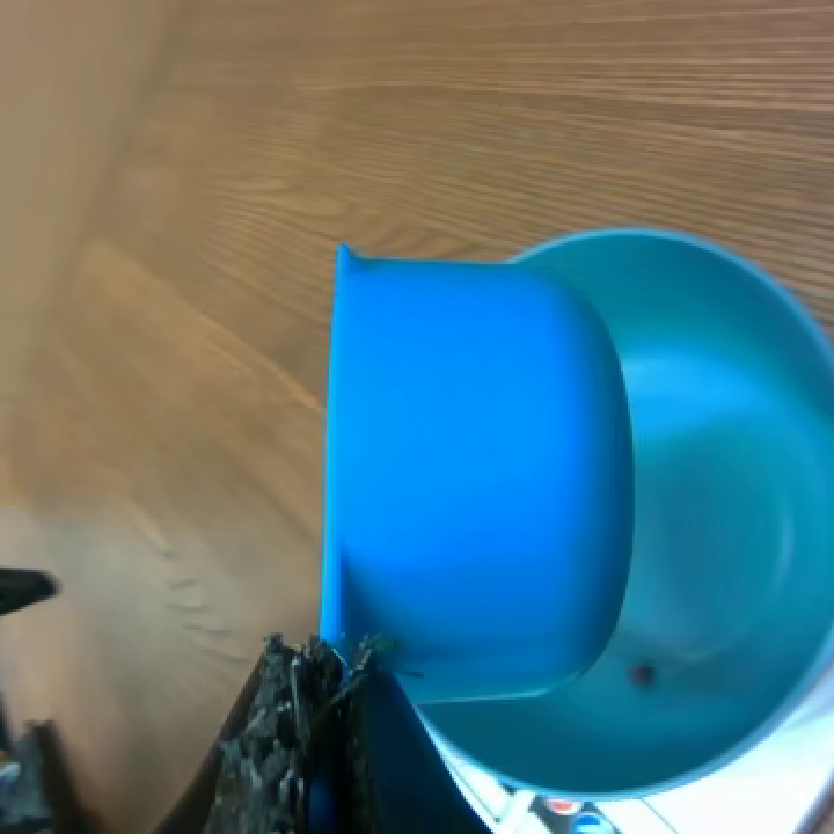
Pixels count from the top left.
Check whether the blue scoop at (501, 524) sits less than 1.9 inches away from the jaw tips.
Yes
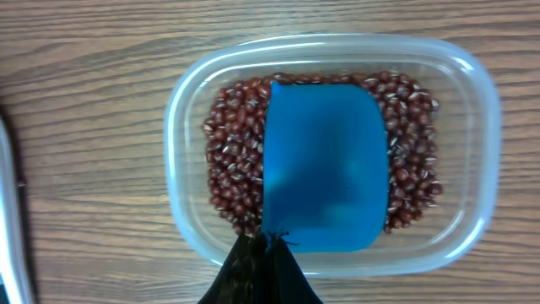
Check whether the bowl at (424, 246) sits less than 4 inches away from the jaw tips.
No
